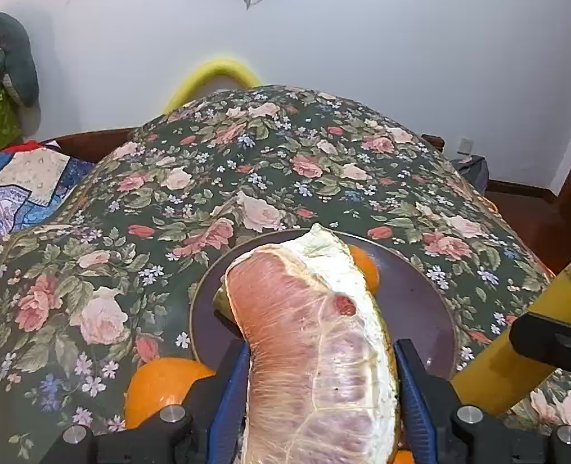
[INFO] closest between the spot at pixel (x=199, y=145) and the spot at pixel (x=201, y=351): The spot at pixel (x=201, y=351)
[INFO] the spot at pixel (x=384, y=27) or the spot at pixel (x=487, y=95) in front: The spot at pixel (x=384, y=27)
[INFO] the spot at pixel (x=388, y=277) depth value: 28.9 centimeters
